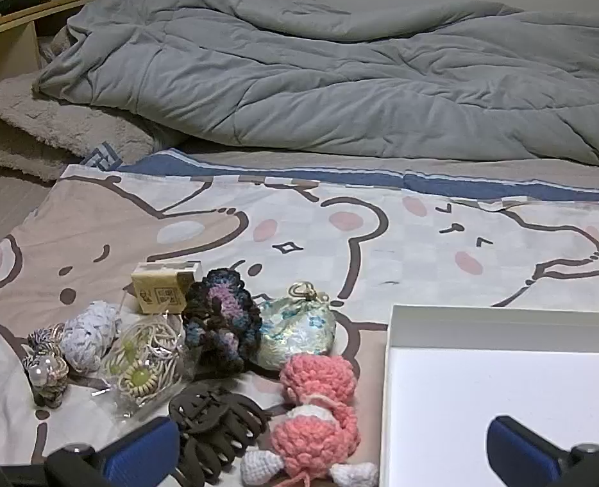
camera to the empty white tray at (x=539, y=326) distance pls
Use centimetres.
=> 40.5 cm
Is the distance from the camera to the pale pouch at (x=298, y=335) smaller than the distance from the camera to the spot at (x=593, y=33)? Answer yes or no.
=> Yes
Calculate the distance from the pale pouch at (x=298, y=335) to the pink crochet toy at (x=317, y=416). Use centimetres.
=> 9.4 cm
Could you estimate how far the spot at (x=176, y=113) is from the camera? Use centimetres.
=> 83.7 cm
Please give distance of the spot at (x=176, y=113) from the empty white tray at (x=539, y=326). Use centimetres.
=> 70.0 cm
